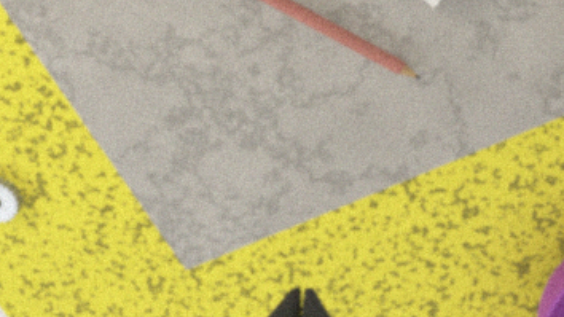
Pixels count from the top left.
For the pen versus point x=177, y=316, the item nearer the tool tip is the pen.
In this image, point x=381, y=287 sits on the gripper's right.
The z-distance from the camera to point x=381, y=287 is 48 cm.
